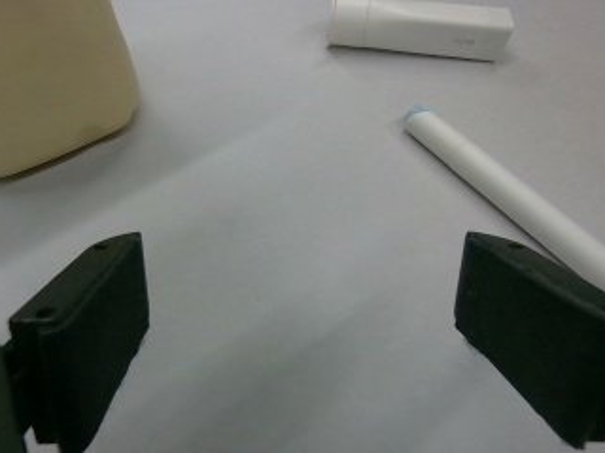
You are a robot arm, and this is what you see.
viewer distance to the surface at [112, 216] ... 16 cm.
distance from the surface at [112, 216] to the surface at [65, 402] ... 11 cm.
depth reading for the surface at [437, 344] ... 14 cm.
